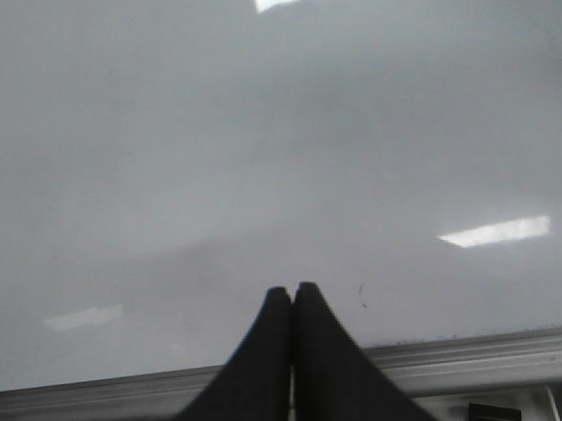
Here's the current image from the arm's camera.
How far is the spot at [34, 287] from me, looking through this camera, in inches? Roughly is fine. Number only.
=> 9
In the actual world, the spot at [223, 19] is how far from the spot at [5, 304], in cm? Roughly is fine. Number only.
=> 17
